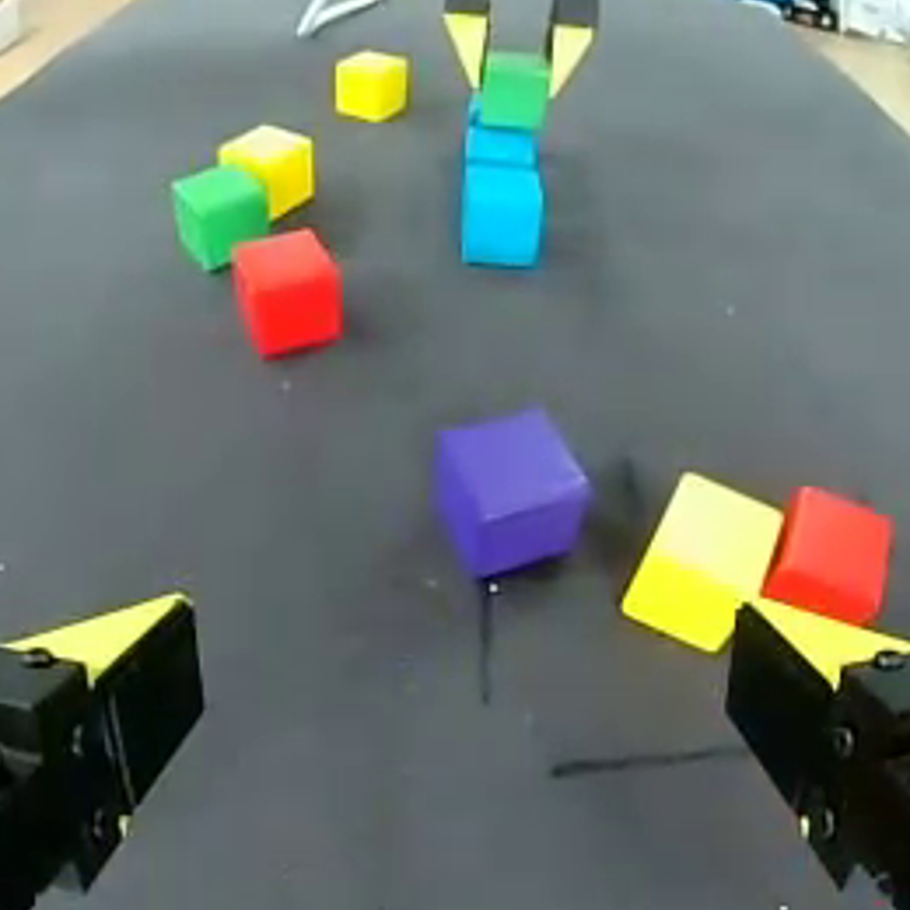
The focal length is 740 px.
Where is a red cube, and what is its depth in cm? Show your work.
Location: (285, 278)
Edges: (277, 236), (302, 348)
Size in the image = sqrt((302 - 277)^2 + (348 - 236)^2) = 115 px
True size: about 4.0 cm
Distance from the camera = focal length * true size / size in the image = 740 * 4.0 / 115 = 25.7 cm
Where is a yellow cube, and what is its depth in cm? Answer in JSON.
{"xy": [705, 565], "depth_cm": 16.6}
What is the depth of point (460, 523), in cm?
19.1
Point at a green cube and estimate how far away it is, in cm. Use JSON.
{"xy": [215, 201], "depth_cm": 26.9}
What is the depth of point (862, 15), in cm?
386.1
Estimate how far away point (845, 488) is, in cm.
22.7
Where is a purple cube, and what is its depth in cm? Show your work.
Location: (512, 481)
Edges: (490, 420), (534, 561)
Size in the image = sqrt((534 - 490)^2 + (561 - 420)^2) = 148 px
True size: about 3.9 cm
Distance from the camera = focal length * true size / size in the image = 740 * 3.9 / 148 = 19.5 cm
